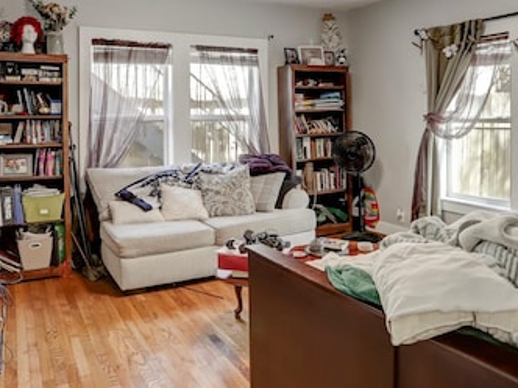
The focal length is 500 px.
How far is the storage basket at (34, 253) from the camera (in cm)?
388.3
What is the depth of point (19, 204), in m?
3.83
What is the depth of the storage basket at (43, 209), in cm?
389.3
